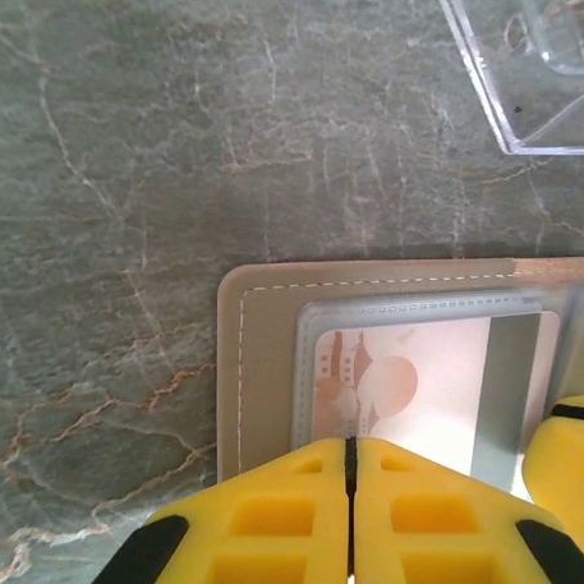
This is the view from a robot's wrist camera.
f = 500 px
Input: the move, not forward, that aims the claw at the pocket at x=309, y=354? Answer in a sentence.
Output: Pointing the fingers straight at the pocket at x=309, y=354 calls for a shift of 0.7 cm left and 2.1 cm up.
